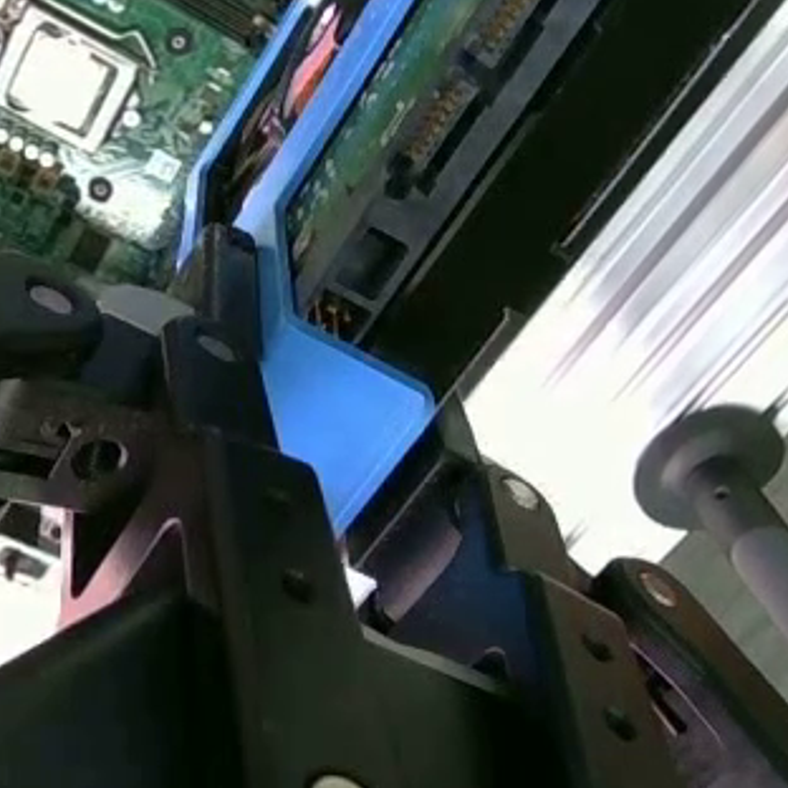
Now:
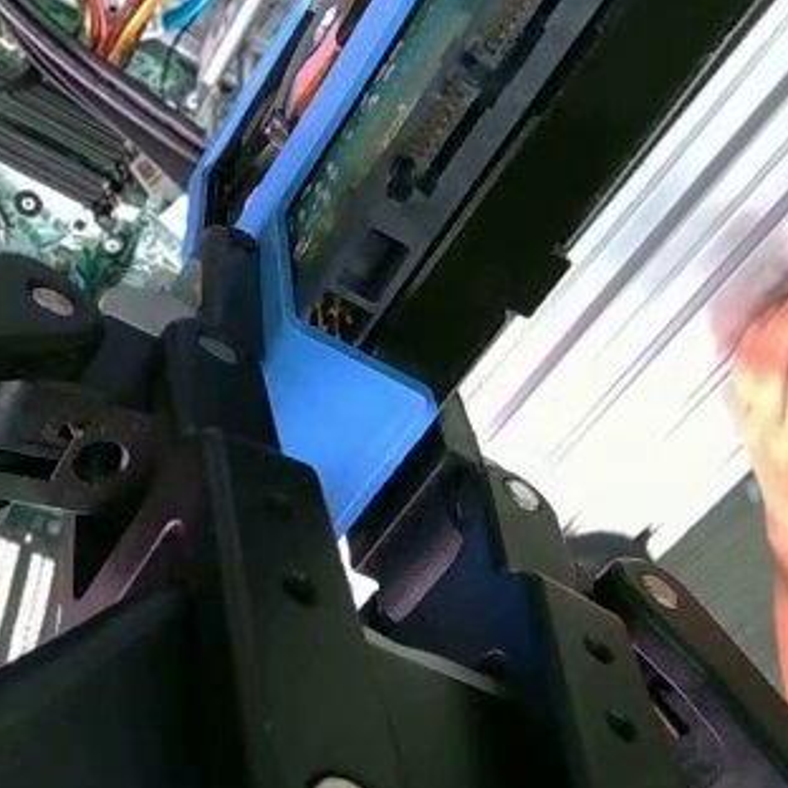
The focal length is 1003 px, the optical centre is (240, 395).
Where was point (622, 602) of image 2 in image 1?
on the gripper
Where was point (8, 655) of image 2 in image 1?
hidden
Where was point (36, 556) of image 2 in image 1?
hidden
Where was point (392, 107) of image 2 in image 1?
moved
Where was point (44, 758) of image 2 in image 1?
on the gripper
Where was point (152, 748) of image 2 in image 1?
on the gripper
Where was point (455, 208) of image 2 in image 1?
moved
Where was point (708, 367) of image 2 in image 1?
out of view
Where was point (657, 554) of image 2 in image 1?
[784, 429]
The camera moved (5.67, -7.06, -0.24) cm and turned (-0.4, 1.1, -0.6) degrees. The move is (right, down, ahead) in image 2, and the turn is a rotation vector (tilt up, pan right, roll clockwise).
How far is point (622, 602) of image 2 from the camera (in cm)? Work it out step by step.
Same point in image 1: it moves with the camera, so can't triangulate
Depth by eye ≈ 11.9 cm
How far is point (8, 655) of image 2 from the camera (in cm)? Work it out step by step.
Same point in image 1: hidden, so can't triangulate
Depth by eye ≈ 44.4 cm
